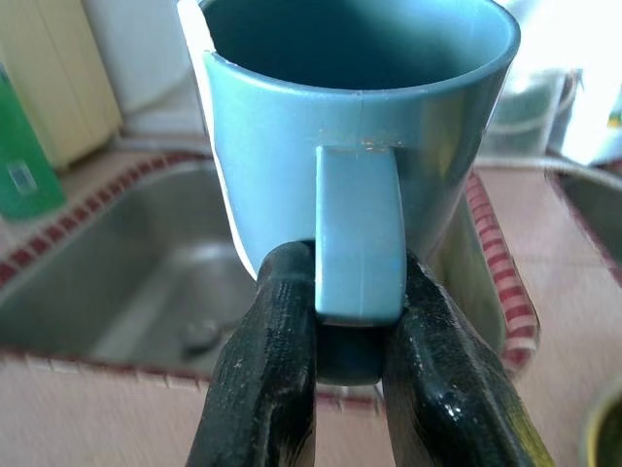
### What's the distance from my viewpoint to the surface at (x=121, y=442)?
195 mm

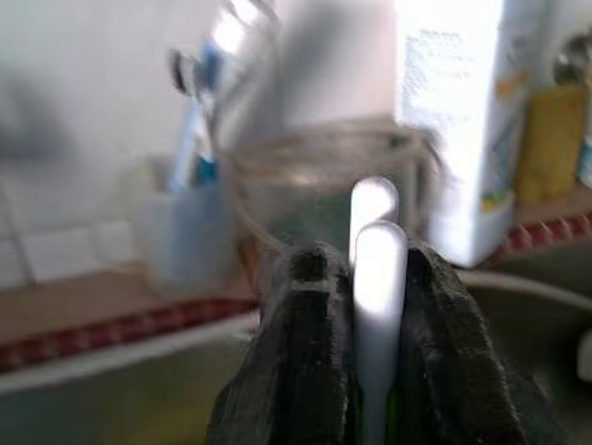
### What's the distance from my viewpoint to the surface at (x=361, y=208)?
87 mm

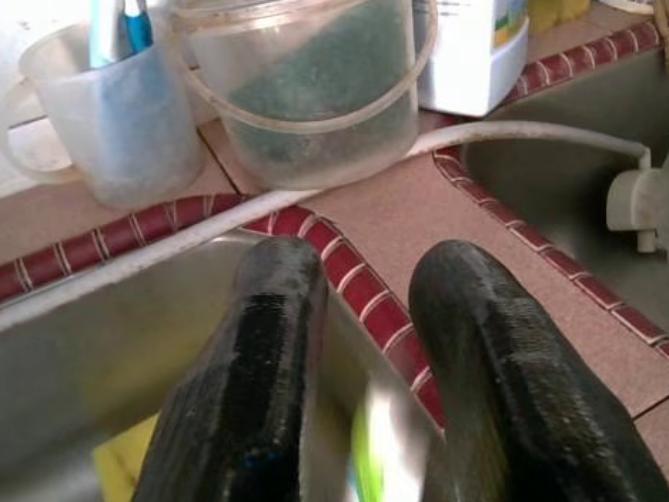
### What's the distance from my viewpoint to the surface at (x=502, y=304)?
76 mm

